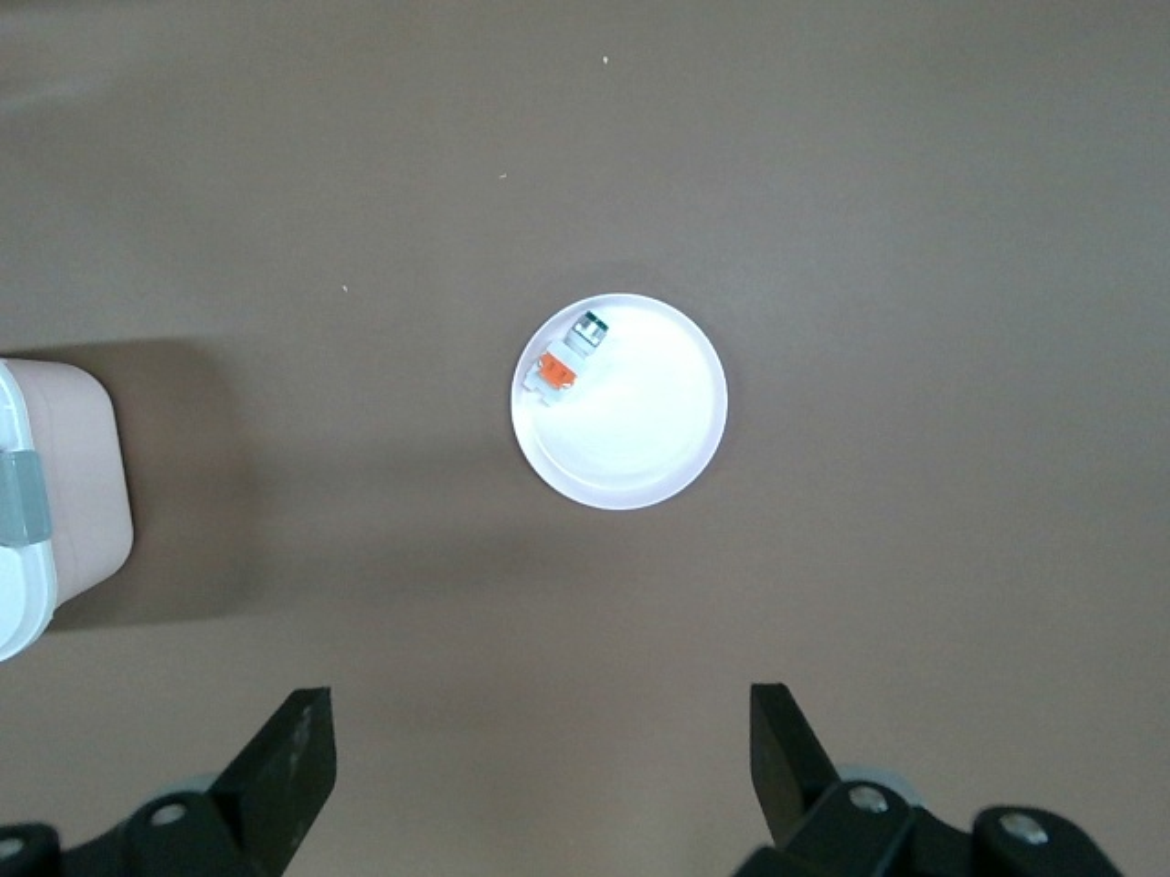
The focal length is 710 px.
Compared to 80 millimetres, is the white plate wider? (yes/no) Answer: yes
How much distance separates the camera from the white plate? Answer: The camera is 621 millimetres from the white plate.
